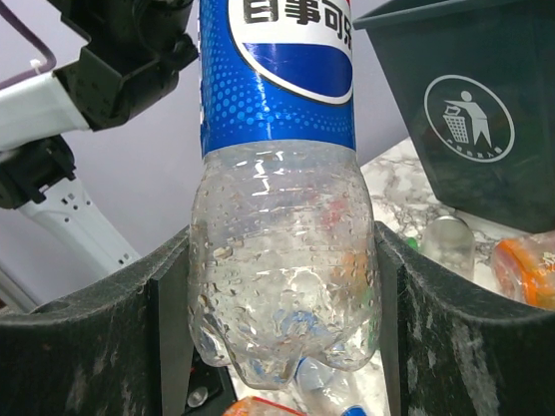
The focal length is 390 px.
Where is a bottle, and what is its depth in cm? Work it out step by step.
Pixel: (327, 390)
Edge pixels: (296, 387), (355, 387)
Span in pixels = 355 - 296 = 59 px
Actual span ≈ 7.1 cm
Distance from the camera = focal length × actual span / span in pixels = 390 × 7.1 / 59 = 46.9 cm
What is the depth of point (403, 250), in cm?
10.9
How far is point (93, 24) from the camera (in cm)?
27.6
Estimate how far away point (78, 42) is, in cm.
66.9
